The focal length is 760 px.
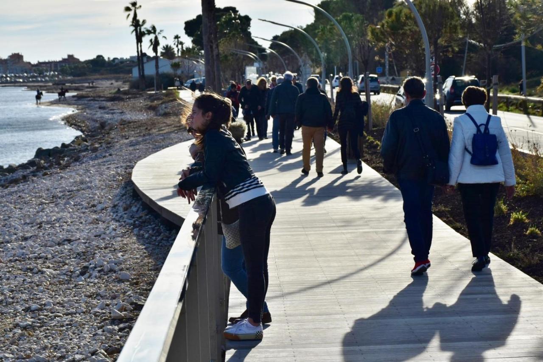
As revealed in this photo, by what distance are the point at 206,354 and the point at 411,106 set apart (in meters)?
3.70

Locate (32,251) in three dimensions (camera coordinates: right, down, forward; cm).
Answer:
(-379, 112, 1209)

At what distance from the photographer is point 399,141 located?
270 inches

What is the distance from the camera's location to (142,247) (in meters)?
11.4

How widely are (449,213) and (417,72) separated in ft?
112

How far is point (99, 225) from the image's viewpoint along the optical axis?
13.4m

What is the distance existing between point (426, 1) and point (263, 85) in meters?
21.3

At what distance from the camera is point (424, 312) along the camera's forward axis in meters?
5.74

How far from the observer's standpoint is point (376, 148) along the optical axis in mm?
19281

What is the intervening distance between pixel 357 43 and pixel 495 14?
1254 inches

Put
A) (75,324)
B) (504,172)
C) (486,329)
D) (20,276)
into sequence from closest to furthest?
(486,329) < (504,172) < (75,324) < (20,276)

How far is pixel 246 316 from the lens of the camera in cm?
530

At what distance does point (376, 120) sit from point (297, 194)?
1439 cm

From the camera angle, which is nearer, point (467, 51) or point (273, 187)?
point (273, 187)

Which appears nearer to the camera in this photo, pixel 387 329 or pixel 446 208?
pixel 387 329

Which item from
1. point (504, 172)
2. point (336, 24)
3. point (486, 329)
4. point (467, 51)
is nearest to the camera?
point (486, 329)

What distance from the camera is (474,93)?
6.72 m

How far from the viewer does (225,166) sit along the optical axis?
4539 mm

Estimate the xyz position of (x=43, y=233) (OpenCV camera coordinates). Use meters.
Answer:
(-4.05, 0.93, 13.51)

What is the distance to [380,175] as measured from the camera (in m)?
14.2

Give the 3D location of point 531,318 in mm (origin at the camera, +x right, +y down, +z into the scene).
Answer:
(1877, 988, 5492)

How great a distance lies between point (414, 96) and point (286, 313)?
2.35 meters
